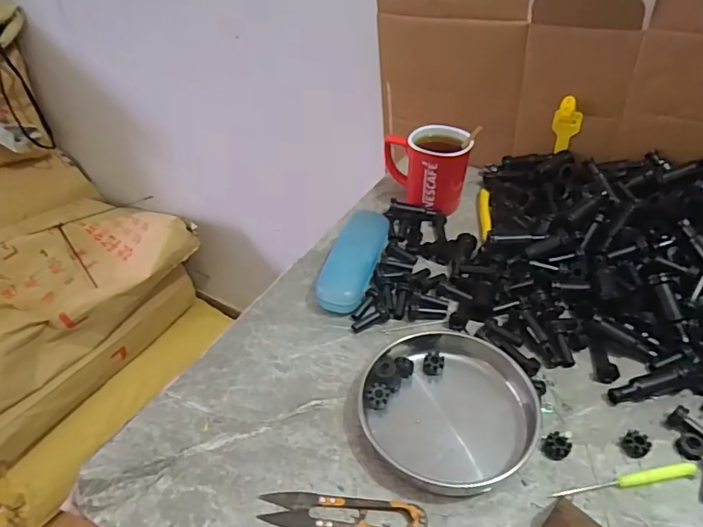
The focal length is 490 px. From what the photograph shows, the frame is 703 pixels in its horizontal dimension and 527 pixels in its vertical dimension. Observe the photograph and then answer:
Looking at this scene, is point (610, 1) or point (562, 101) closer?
point (610, 1)

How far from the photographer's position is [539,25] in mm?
580

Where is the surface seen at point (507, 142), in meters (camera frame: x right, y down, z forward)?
(0.216, -0.168, 0.685)

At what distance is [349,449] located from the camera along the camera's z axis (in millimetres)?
395

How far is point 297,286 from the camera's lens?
53.6 cm

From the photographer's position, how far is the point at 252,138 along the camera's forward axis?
105.4cm

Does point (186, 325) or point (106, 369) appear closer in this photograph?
point (106, 369)

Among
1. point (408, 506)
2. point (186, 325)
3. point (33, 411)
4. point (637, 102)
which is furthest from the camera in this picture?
point (186, 325)

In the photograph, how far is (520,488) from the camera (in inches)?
14.57

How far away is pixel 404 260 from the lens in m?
0.56

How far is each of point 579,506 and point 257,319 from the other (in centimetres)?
31.7

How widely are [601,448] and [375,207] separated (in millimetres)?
384

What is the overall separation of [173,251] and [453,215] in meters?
0.74

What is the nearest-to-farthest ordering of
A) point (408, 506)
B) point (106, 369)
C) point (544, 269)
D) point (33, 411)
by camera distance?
point (408, 506) → point (544, 269) → point (33, 411) → point (106, 369)

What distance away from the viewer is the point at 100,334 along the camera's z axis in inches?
42.67

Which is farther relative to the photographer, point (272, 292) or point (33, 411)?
point (33, 411)

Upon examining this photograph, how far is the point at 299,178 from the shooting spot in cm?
108.4

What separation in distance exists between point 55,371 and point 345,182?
0.71 meters

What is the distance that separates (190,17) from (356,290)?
68.1 cm

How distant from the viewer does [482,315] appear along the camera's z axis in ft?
1.59

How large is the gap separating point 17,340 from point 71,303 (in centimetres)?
13.2

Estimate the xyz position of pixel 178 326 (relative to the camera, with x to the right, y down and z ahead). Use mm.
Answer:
(-474, 172, 1352)

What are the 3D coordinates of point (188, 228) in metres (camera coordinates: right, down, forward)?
(-0.383, -0.081, 1.157)
